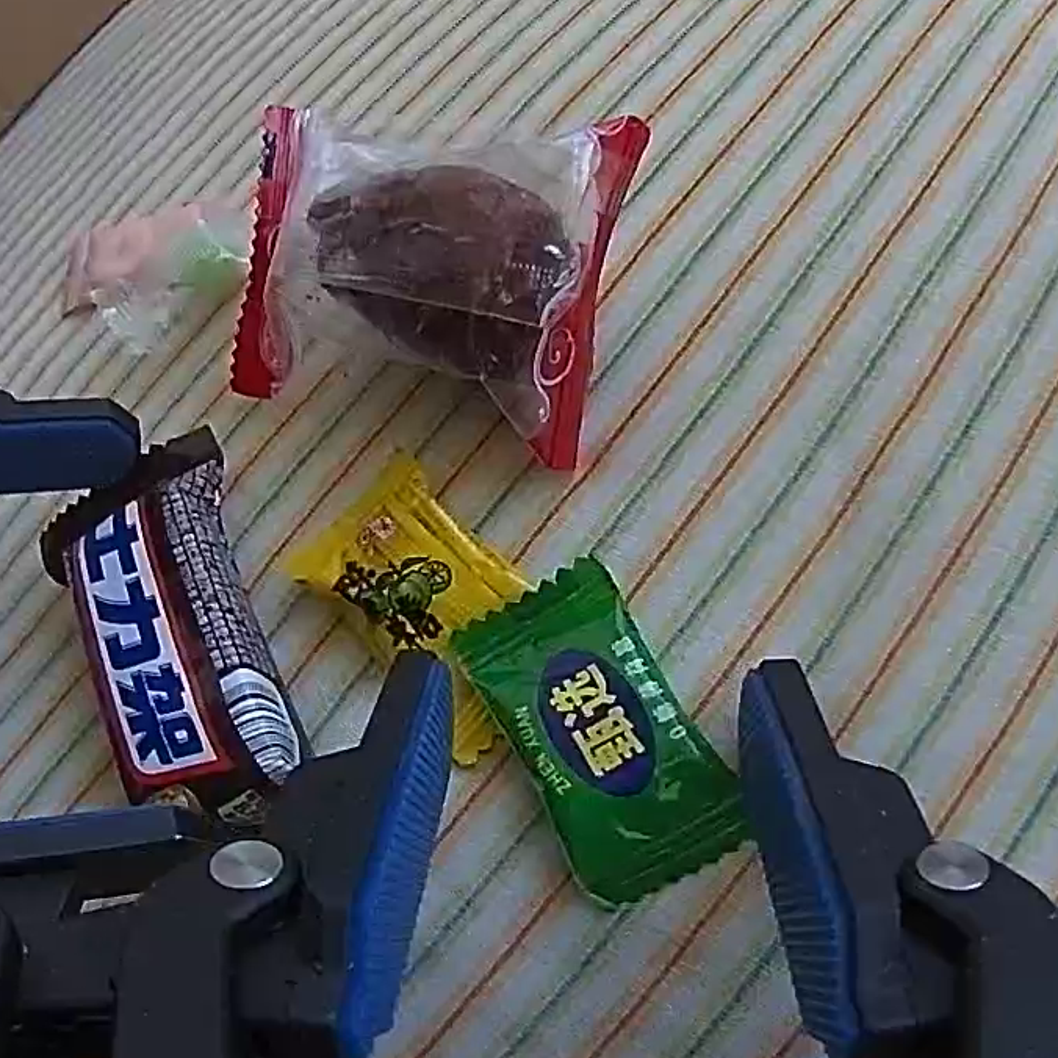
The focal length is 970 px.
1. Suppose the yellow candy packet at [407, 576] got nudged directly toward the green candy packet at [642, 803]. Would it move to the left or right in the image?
right
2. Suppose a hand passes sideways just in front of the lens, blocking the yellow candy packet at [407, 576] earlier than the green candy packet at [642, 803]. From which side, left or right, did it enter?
left
